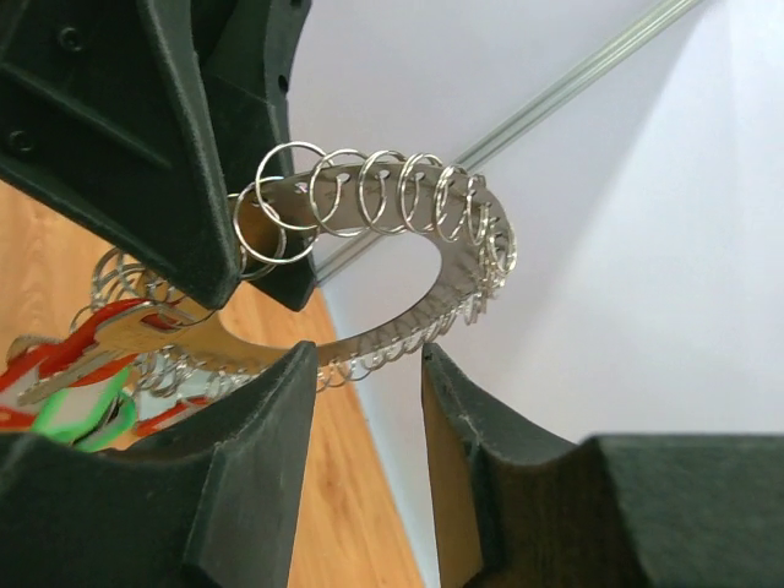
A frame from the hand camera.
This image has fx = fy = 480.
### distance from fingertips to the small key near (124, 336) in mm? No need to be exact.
Measured at the fingertips, my distance to the small key near (124, 336) is 71 millimeters.

